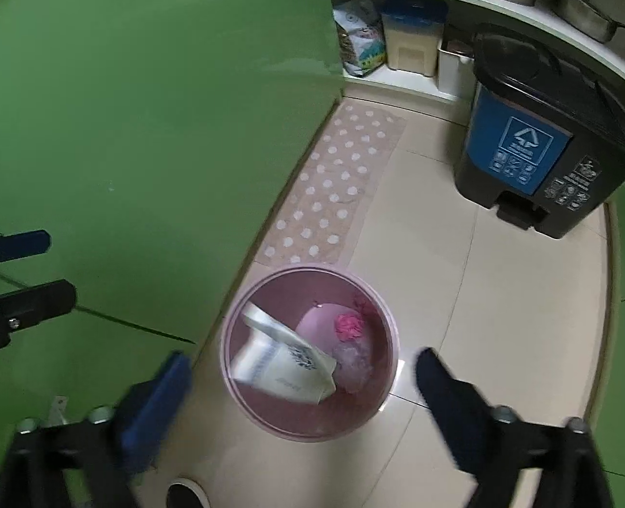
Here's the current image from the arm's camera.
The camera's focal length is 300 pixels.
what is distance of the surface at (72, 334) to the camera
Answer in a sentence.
The surface at (72, 334) appears at a camera distance of 276 millimeters.

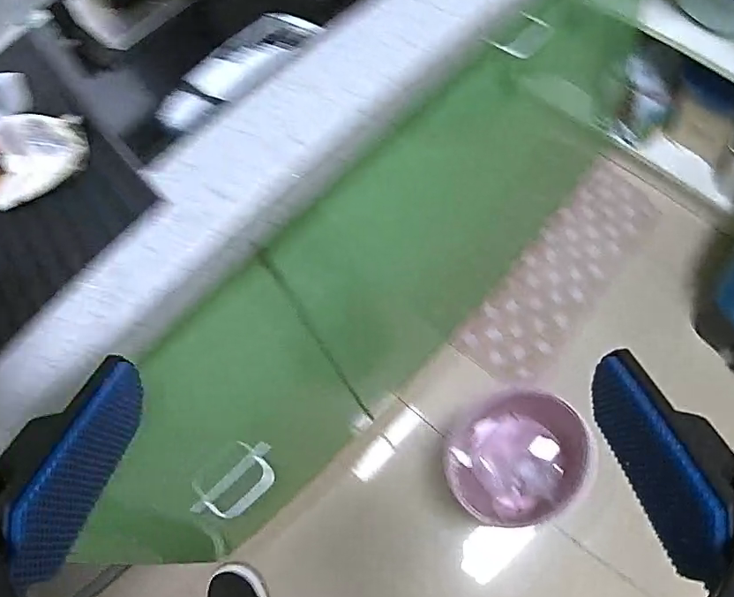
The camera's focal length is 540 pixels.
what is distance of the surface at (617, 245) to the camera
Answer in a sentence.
The surface at (617, 245) appears at a camera distance of 1150 millimeters.

